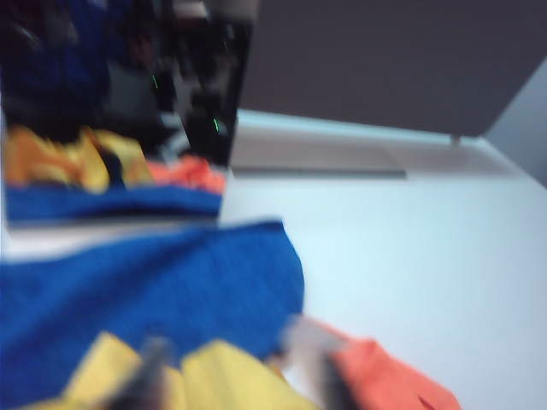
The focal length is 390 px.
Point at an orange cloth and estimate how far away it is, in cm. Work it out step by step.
Pixel: (191, 172)
Endpoints: (148, 166), (224, 177)
Size in the image = sqrt((224 - 148)^2 + (177 - 166)^2) = 77 px
Physical size: about 7.9 cm
Depth = focal length * physical size / size in the image = 390 * 7.9 / 77 = 40.0 cm
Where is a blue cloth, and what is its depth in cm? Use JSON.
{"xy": [32, 202], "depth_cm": 34.4}
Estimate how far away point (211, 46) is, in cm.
34.8
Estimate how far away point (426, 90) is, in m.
0.780
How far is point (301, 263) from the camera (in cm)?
41.7
